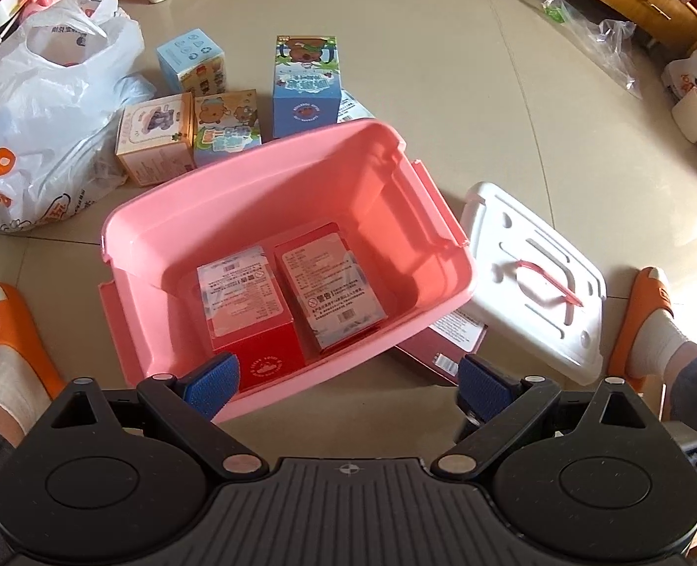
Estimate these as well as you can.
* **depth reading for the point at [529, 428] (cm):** 7.2
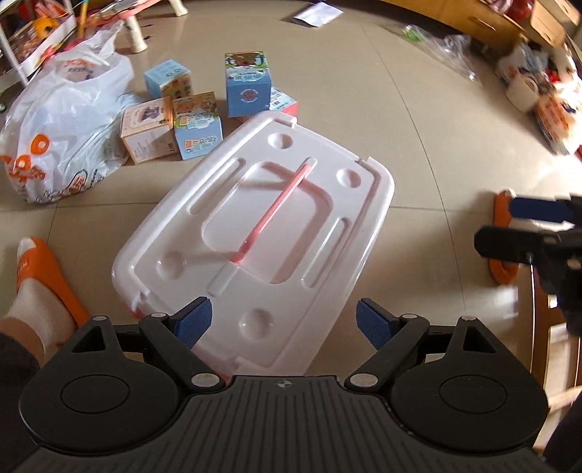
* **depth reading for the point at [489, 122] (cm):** 64.8
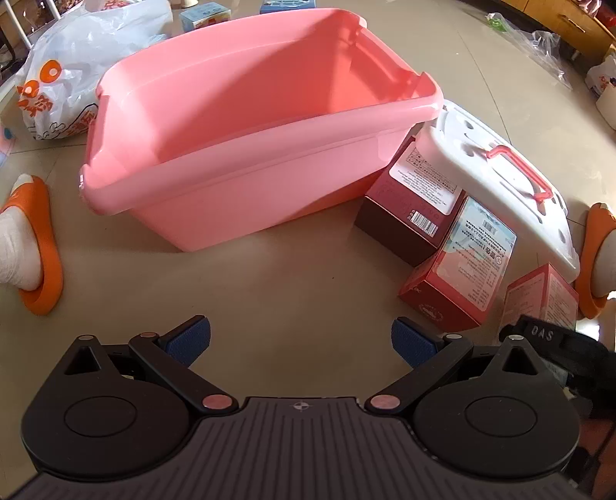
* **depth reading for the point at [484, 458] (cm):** 3.6
